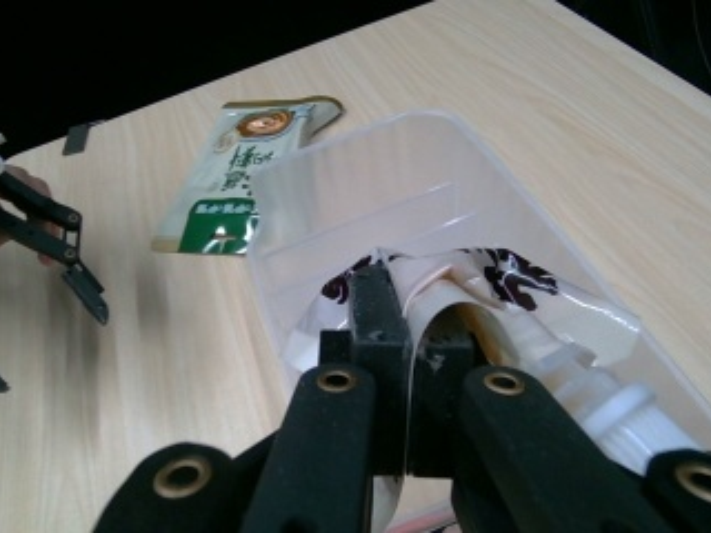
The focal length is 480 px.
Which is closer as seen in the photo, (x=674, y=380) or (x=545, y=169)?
(x=674, y=380)

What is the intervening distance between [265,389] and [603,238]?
0.802 ft

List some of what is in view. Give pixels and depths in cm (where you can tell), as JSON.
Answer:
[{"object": "pouch", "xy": [527, 292]}, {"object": "bin", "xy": [374, 167], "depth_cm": 30.6}]

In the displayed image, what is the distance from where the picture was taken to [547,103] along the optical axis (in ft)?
1.38

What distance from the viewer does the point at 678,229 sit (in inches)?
12.81

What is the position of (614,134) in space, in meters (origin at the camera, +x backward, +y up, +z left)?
(-0.386, 0.105, -0.205)

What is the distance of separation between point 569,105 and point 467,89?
8.9cm

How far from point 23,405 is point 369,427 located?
0.34m

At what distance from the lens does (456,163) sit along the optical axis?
289mm

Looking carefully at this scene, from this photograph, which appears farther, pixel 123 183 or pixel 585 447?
pixel 123 183

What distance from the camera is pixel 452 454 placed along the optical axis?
0.250 ft

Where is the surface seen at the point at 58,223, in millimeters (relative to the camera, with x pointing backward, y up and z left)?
(-292, 27, 183)

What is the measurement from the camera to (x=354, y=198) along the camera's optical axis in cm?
31.8

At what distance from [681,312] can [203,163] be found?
1.240 feet

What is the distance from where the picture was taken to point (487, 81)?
17.68 inches

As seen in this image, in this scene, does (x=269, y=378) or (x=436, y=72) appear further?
(x=436, y=72)

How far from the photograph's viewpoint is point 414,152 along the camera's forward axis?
30.5 cm

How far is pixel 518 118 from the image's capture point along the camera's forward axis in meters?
0.41
